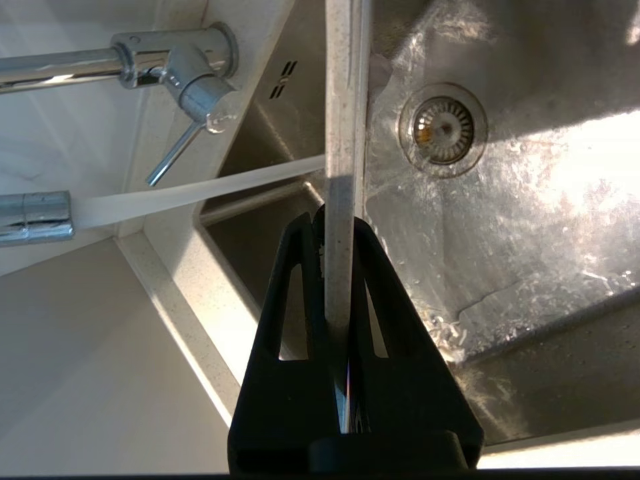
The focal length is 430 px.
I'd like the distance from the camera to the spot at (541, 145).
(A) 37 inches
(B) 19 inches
B
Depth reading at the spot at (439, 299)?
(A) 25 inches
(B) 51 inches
A
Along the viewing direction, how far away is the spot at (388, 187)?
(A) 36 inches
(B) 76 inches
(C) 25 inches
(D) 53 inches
C
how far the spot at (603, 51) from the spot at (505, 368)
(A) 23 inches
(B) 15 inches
B
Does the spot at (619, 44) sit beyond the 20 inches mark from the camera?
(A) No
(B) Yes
A
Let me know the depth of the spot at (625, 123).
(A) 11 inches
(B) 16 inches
B
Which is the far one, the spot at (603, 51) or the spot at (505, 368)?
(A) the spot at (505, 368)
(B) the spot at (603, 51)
A
